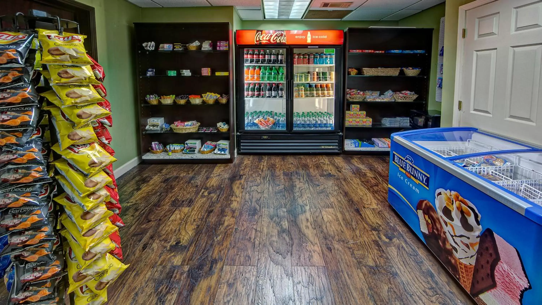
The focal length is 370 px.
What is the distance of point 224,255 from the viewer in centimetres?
279

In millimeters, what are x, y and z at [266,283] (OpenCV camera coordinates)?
(-28, 861, 2414)

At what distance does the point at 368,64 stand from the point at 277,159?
2.33 meters

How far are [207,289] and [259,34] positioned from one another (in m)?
4.39

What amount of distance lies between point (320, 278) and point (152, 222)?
1.73 meters

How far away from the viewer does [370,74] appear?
5.96 meters

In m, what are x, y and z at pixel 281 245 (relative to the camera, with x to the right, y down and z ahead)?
(0.09, 0.75, 2.95)

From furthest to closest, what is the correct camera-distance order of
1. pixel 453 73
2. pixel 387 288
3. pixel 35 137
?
pixel 453 73, pixel 387 288, pixel 35 137

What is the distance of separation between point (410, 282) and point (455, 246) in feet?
1.23

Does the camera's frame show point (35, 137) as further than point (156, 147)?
No

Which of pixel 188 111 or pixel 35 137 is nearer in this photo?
pixel 35 137

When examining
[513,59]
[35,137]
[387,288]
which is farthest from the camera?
[513,59]

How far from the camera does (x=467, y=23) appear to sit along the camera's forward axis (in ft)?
11.1

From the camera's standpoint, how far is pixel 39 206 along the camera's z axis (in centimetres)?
180

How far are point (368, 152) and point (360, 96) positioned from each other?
945 millimetres

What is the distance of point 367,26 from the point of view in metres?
6.80

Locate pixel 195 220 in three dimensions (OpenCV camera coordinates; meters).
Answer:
(-0.72, 0.65, 3.46)

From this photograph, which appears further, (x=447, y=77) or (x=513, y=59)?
(x=447, y=77)

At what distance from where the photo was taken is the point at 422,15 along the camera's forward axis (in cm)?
606

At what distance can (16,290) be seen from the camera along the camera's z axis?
1.82m

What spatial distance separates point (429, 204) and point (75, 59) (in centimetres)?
247

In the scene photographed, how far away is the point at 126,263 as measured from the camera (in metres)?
2.68

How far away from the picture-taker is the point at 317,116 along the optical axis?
20.7 feet
